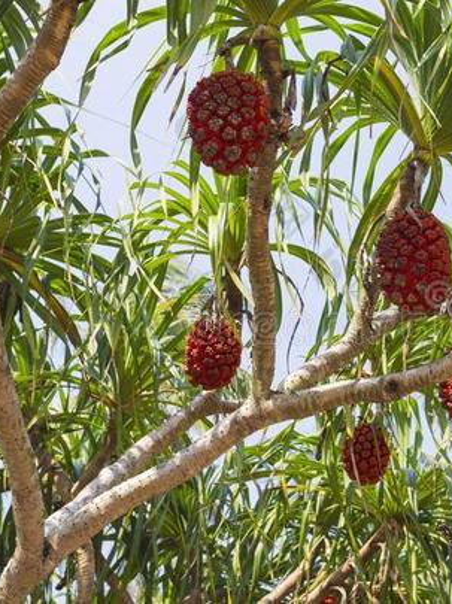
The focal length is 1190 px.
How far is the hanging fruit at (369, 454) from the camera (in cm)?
293.9
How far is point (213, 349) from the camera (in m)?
2.689
